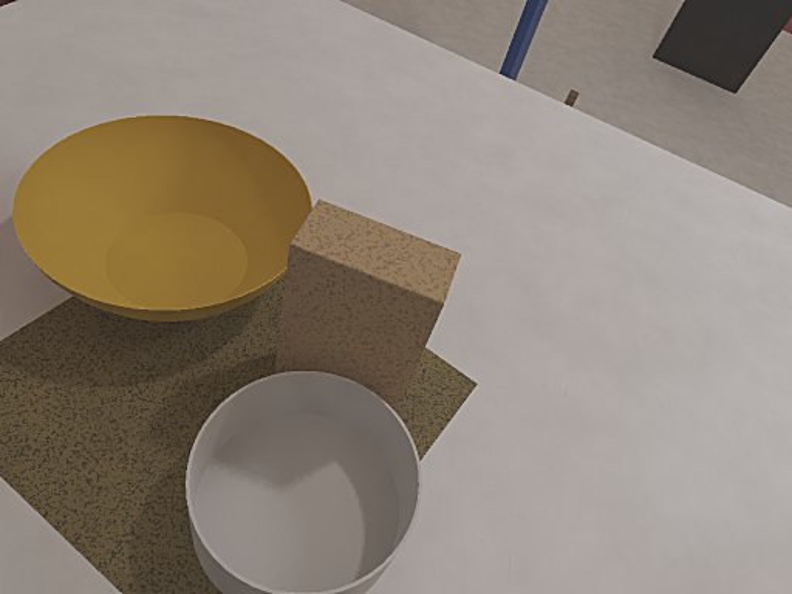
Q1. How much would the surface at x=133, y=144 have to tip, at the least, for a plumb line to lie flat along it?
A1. Approximately 29°.

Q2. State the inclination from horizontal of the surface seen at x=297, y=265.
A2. Approximately 90°.

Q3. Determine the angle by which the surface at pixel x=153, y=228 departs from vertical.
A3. Approximately 90°.

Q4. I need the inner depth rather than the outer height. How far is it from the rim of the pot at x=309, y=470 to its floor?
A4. Approximately 6.4 centimeters.

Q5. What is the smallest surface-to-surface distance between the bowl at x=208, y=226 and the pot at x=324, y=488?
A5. Approximately 7.0 centimeters.

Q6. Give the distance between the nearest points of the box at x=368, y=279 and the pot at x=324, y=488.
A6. Approximately 0.5 centimeters.

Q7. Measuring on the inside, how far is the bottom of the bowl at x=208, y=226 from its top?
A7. Approximately 7.9 centimeters.

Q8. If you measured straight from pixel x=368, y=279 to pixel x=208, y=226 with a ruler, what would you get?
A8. Approximately 30.2 centimeters.

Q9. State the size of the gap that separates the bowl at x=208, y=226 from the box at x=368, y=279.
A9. Approximately 2.6 centimeters.

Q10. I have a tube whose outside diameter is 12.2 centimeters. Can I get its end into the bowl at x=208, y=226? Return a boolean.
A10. True

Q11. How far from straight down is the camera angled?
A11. Approximately 41°.

